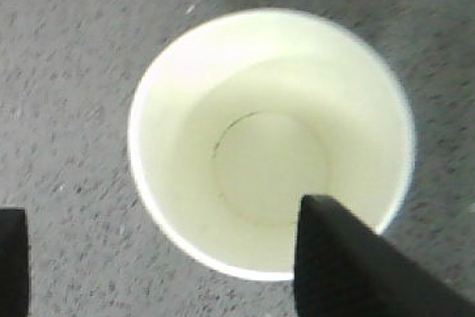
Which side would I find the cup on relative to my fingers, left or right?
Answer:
right
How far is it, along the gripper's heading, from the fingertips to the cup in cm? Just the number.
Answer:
18.8
